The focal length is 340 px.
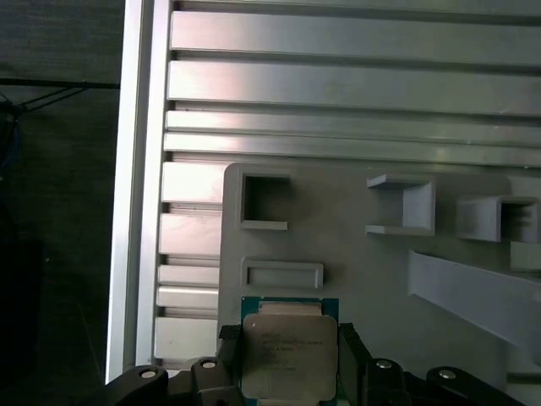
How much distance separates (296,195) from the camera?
252 mm

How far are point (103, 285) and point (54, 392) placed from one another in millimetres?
383

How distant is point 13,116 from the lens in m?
1.011

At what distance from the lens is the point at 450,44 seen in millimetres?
261

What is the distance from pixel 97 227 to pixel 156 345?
3.202 feet

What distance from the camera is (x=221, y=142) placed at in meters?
0.260

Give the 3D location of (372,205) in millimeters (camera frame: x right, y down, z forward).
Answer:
(78, 0, 251)

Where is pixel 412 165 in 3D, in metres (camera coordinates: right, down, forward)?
(0.112, -0.032, 0.260)

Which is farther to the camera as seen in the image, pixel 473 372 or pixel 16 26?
pixel 16 26

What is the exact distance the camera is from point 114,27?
1.141 m

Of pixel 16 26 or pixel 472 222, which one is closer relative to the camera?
pixel 472 222

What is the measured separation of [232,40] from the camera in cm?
26.1

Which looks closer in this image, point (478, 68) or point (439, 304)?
point (439, 304)

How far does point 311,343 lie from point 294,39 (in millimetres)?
223

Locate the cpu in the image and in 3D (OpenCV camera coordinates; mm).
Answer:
[286,345], at (8, 62, 148)

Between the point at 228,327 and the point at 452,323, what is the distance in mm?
187

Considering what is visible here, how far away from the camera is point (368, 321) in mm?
249

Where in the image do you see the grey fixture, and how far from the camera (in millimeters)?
[372, 279], 250 millimeters

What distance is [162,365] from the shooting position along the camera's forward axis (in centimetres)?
25.7
